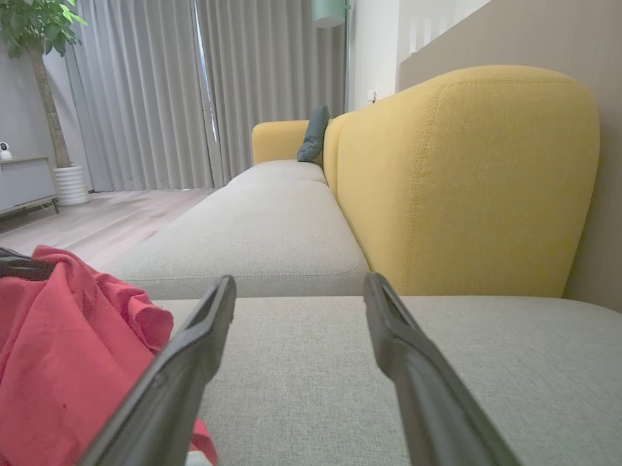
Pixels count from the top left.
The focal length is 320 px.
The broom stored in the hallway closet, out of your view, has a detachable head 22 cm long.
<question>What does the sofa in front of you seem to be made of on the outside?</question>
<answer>The sofa seems to be covered in woven fabric.</answer>
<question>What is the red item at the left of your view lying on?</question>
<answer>The red item is lying on the sofa seat.</answer>
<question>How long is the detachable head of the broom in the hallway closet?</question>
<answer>The broom's detachable head is 22 cm long.</answer>
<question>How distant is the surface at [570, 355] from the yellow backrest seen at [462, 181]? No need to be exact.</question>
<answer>Around 28 centimeters.</answer>
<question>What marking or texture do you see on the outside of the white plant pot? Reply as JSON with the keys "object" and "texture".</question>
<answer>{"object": "white plant pot", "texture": "horizontal ridges"}</answer>
